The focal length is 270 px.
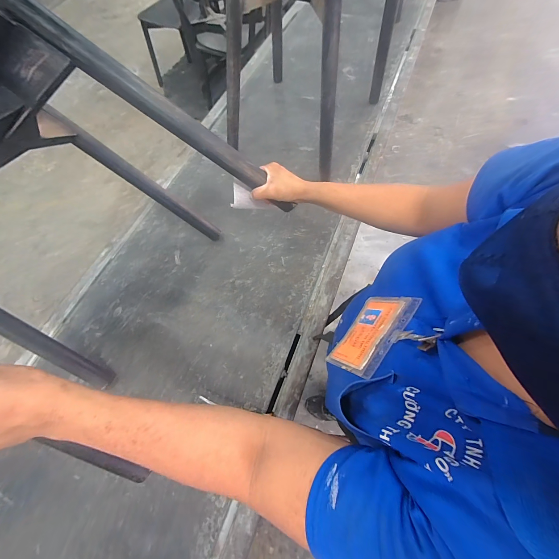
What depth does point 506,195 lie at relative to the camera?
0.837 feet

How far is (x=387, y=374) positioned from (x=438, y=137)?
94.97 inches

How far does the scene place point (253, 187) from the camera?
0.492 metres

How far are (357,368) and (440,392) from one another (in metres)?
0.084

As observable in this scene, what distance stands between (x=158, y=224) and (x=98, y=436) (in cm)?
73.4

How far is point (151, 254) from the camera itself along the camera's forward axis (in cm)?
81.5

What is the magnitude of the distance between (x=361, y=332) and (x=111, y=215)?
201.4 centimetres

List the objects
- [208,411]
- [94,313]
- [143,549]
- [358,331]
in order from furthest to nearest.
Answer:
[94,313] > [143,549] > [358,331] > [208,411]

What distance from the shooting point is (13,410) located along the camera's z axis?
21.6cm

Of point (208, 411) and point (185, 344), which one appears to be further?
point (185, 344)

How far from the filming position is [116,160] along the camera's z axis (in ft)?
2.035

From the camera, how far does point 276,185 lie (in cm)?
47.6

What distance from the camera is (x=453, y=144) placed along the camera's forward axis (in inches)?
78.35

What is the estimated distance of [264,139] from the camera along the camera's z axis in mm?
1005

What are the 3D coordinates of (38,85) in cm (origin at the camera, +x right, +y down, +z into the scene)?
(-34.4, -27.6, 37.9)

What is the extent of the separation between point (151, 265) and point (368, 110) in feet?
3.365

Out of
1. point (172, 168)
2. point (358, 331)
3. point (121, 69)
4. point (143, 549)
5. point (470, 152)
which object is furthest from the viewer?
point (470, 152)

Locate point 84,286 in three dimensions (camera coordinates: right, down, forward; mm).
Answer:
(-580, 21, 789)

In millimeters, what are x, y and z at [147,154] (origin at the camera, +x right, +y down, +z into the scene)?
(-1023, -968, 2052)

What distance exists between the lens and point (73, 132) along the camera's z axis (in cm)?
55.4

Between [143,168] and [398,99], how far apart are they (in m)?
1.785

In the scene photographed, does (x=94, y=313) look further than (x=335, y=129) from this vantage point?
No
